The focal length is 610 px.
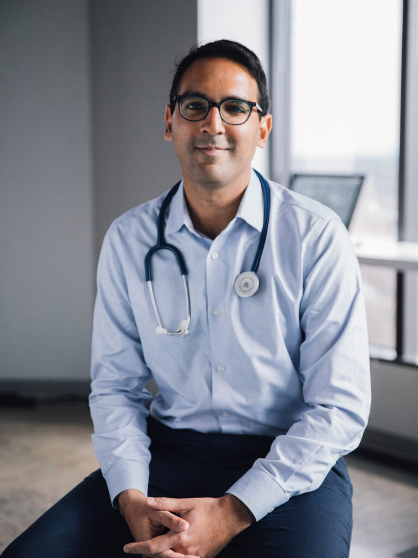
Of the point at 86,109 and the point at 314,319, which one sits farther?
the point at 86,109

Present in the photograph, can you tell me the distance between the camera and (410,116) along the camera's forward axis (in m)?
2.44

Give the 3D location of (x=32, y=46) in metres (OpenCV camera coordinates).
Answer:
(-0.85, -1.12, 2.96)

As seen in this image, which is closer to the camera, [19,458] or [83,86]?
[19,458]

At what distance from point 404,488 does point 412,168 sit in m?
1.24

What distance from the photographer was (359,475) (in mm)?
2344

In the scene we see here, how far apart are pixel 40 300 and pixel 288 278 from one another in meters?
2.10

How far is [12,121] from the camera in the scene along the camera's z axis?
301cm

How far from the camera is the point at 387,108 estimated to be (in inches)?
99.1

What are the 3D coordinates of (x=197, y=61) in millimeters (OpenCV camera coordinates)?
(-25, -478, 1348)

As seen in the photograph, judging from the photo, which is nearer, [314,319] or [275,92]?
[314,319]

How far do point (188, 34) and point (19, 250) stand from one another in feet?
4.47

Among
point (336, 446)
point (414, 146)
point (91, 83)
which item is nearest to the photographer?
point (336, 446)

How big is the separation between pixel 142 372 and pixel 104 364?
0.10 meters

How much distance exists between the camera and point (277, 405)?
132 centimetres

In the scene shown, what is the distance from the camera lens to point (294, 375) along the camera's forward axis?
51.7 inches

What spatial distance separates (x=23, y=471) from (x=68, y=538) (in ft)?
4.44

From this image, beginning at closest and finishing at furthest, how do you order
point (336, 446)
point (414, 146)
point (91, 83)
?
point (336, 446) → point (414, 146) → point (91, 83)

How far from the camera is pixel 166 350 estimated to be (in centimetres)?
137

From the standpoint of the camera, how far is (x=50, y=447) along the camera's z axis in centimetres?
263

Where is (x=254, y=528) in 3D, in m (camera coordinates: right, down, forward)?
(0.09, 0.46, 1.14)

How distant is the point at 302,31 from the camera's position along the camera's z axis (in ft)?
8.89

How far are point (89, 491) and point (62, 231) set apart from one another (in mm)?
1981
